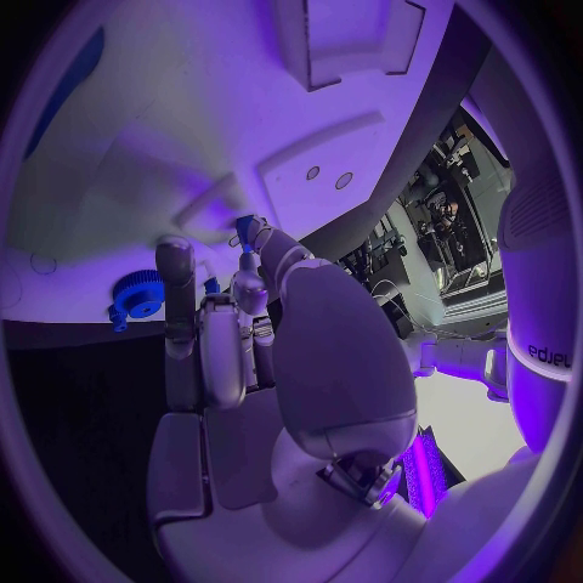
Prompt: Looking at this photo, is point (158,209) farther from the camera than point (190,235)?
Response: no

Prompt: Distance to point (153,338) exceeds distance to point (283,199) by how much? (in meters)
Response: 0.132 m

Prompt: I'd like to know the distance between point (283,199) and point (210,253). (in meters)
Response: 0.083 m

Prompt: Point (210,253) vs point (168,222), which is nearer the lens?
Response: point (168,222)

